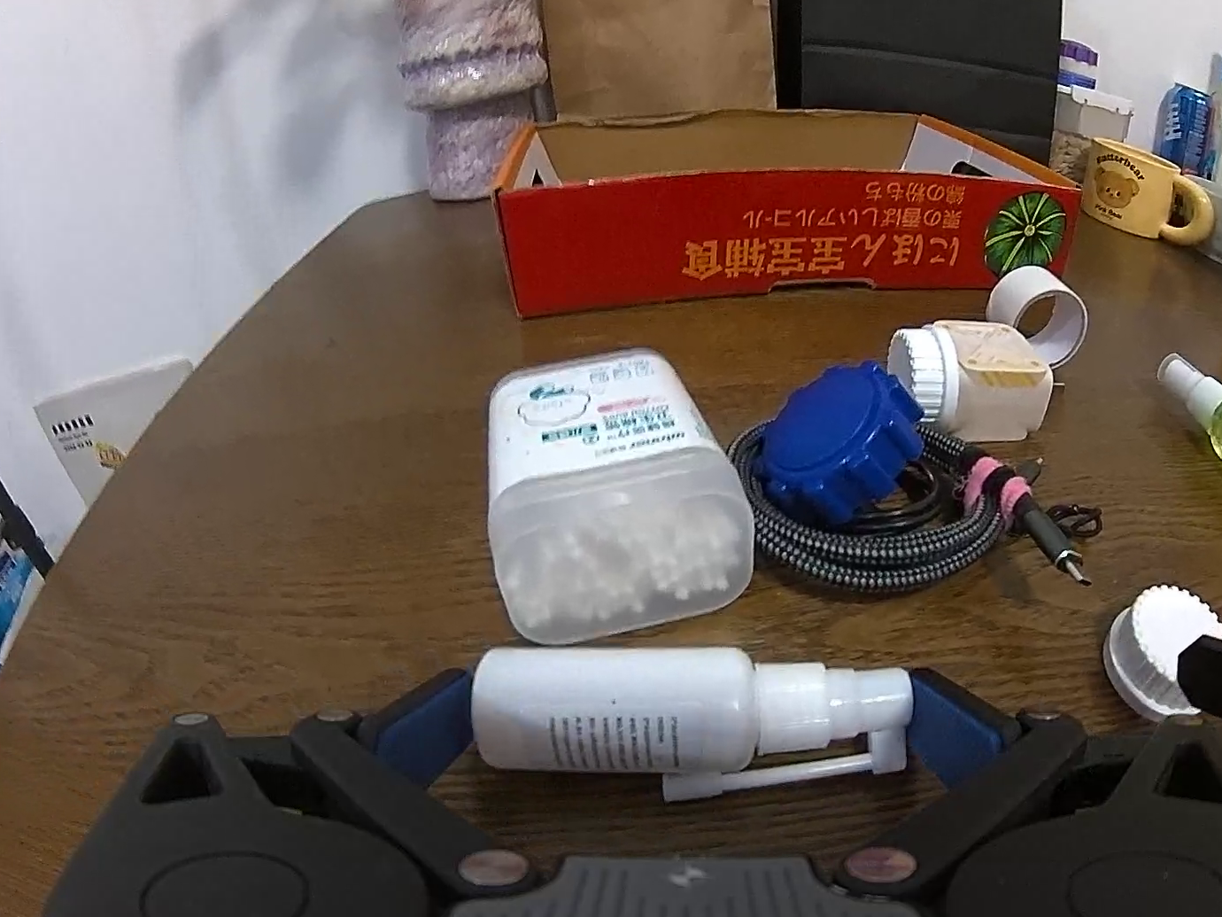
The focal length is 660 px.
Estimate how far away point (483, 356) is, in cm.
30.0
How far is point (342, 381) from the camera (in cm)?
29.3
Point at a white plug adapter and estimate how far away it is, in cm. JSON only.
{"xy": [995, 389], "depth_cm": 22.1}
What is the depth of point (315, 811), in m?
0.081
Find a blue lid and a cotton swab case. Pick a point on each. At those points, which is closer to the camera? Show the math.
Blue lid: pixel (839, 444), depth ≈ 18.1 cm
Cotton swab case: pixel (604, 487), depth ≈ 15.9 cm
Compare the depths: 15.9 < 18.1
Closer to the camera: cotton swab case
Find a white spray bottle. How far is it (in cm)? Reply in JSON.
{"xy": [630, 713], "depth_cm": 13.1}
